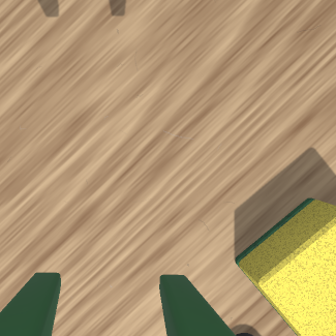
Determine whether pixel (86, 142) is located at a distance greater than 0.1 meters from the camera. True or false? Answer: true
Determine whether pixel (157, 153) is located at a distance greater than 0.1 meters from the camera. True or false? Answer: true
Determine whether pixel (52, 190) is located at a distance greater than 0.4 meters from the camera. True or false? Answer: false
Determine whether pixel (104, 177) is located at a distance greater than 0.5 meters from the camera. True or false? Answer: false
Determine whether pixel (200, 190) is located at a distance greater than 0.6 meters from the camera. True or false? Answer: false
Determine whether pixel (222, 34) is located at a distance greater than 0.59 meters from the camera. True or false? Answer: false
